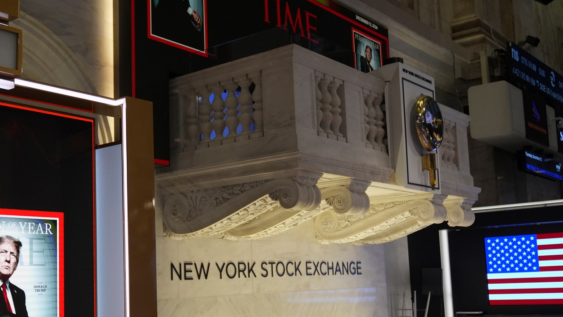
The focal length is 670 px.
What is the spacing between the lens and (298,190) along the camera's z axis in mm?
5263

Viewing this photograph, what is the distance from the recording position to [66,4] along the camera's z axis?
5482 mm

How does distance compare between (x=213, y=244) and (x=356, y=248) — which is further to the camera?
(x=356, y=248)

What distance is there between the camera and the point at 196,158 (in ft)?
19.0

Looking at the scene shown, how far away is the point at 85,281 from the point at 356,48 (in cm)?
643

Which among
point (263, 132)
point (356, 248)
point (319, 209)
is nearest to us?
point (263, 132)

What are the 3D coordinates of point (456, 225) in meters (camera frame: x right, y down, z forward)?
(2.15, 0.83, 8.37)

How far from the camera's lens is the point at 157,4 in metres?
6.03

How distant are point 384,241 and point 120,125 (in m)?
6.03

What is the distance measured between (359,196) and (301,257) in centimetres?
195

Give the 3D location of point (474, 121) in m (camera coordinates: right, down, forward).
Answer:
(3.20, -0.61, 11.38)

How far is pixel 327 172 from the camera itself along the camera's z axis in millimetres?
5516

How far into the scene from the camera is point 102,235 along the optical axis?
122 inches

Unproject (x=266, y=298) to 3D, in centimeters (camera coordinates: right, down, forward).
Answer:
(-16, 148, 704)

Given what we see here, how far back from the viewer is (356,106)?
19.9 feet

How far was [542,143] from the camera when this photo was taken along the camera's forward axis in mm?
11533

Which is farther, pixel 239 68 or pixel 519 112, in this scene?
pixel 519 112

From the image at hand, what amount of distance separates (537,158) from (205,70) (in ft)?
25.6

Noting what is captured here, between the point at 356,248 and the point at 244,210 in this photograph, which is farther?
the point at 356,248

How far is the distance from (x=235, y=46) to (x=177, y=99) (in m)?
0.71

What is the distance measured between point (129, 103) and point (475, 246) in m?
8.64

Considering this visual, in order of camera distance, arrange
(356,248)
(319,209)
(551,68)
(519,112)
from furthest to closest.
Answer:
1. (551,68)
2. (519,112)
3. (356,248)
4. (319,209)

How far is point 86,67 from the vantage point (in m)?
5.53
